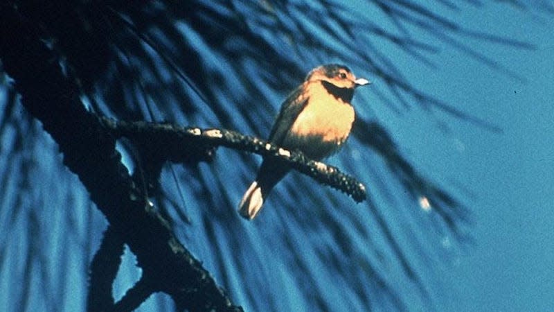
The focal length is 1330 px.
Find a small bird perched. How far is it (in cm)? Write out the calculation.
Location: (307, 127)
Edge pixels: (241, 215), (349, 69)
Apparent size = sqrt((349 - 241)^2 + (215 - 69)^2) = 182 px
Actual size ≈ 12.0 cm
Distance = focal length * actual size / apparent size = 1330 * 12.0 / 182 = 87.7 cm
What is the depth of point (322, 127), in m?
0.868
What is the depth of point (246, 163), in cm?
53.4
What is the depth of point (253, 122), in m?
0.520
